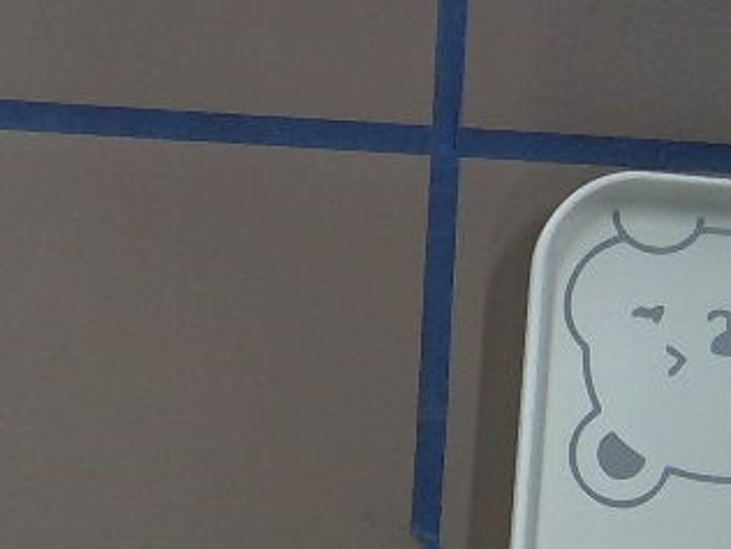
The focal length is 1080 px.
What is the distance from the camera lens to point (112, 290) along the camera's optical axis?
350mm

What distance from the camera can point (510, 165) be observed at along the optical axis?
0.38 meters

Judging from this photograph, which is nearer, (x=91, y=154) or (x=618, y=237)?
(x=91, y=154)

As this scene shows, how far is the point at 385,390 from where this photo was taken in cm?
36.2

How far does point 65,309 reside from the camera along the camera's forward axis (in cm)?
34.7

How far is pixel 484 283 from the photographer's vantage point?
1.213ft

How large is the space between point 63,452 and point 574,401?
17.1cm

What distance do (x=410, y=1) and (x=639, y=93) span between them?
8.4 cm

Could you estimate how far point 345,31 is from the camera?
0.37m

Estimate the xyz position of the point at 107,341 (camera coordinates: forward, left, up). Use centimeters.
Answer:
(34.8, 8.5, -2.2)

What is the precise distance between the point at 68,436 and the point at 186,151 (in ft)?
0.34

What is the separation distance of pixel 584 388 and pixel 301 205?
112 millimetres

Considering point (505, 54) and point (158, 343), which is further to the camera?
point (505, 54)

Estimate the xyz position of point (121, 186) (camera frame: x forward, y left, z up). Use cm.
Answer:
(35.3, 8.1, 2.9)

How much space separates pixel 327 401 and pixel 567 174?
0.11 m

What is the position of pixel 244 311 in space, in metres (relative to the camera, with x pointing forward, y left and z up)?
(0.356, 0.040, -0.012)

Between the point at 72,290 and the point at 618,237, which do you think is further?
the point at 618,237

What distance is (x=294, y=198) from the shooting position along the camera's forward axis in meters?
0.36

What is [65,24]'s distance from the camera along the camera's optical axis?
1.162 feet

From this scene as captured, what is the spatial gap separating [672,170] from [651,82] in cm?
3.1

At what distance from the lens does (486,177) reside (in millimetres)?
373
